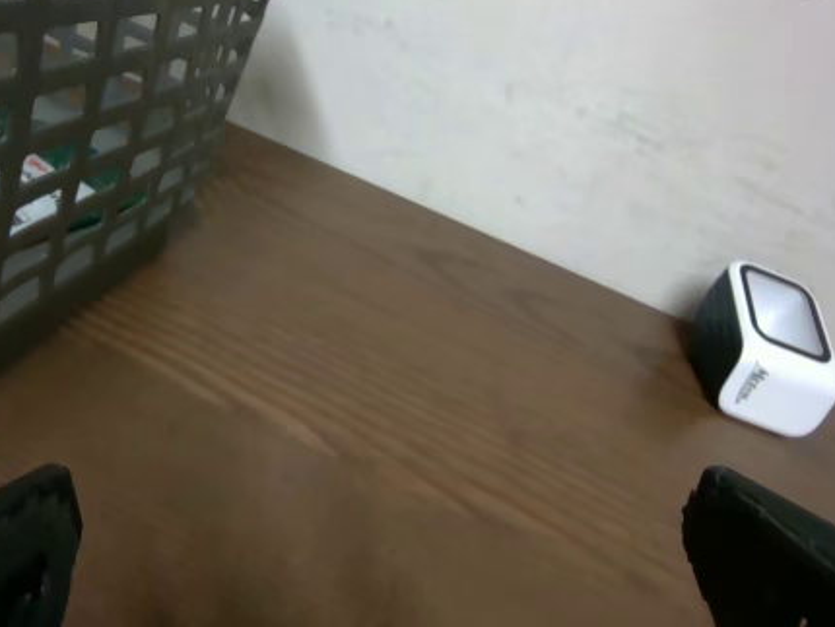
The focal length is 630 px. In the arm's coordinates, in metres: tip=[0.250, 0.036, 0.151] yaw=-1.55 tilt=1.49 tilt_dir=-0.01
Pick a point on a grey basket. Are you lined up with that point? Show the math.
Grey basket: pixel (28, 4)
Where the gripper would land if it went straight down: below the image
Gap right in the image ≈ -0.113 m
Gap up in the image ≈ 0.130 m
Image right, in the arm's axes = (cos(yaw), sin(yaw)) = (cos(-1.55), sin(-1.55)) = (0.021, -1.000)
Image up, in the arm's axes = (-sin(yaw), cos(yaw)) = (1.000, 0.021)
Move = gap right × image right + gap up × image up = -0.113 × (0.021, -1.000) + 0.130 × (1.000, 0.021) = (0.128, 0.116) m
New position = tip + move = (0.250, 0.036) + (0.128, 0.116) = (0.378, 0.152) m
Length of the move = √(0.128² + 0.116²) = 0.173 m
Lined up (within 0.02 m)? 0.173 ≥ 0.02, so no
